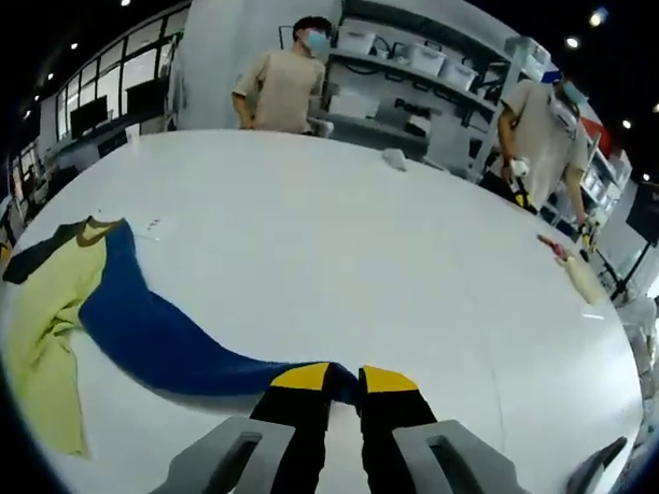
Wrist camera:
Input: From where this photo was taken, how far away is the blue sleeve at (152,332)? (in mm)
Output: 161
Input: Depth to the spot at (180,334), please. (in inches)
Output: 6.8
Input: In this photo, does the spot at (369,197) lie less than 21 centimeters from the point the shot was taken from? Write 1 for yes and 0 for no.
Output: 0
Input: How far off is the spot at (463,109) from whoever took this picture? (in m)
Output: 1.842
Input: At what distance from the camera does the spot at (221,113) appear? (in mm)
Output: 1904
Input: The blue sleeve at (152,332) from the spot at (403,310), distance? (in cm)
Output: 27.2
